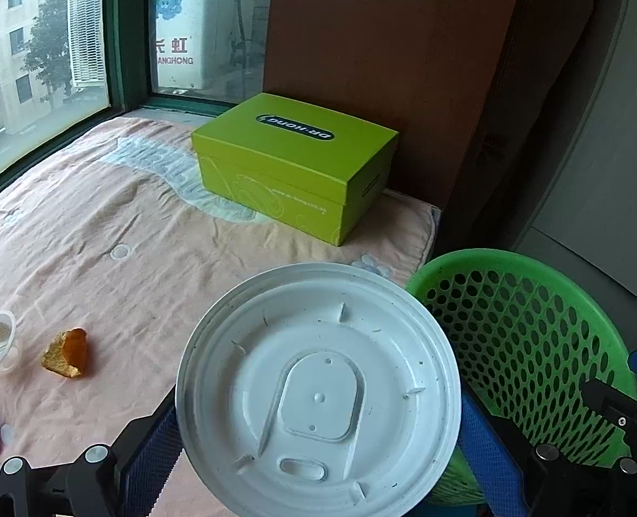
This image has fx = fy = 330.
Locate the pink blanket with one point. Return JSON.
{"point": [103, 229]}
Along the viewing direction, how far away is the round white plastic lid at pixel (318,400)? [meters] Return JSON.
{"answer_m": 0.103}
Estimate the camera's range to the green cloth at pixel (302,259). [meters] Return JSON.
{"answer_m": null}
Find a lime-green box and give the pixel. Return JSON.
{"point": [296, 164]}
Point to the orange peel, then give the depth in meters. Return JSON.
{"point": [66, 353], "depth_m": 0.210}
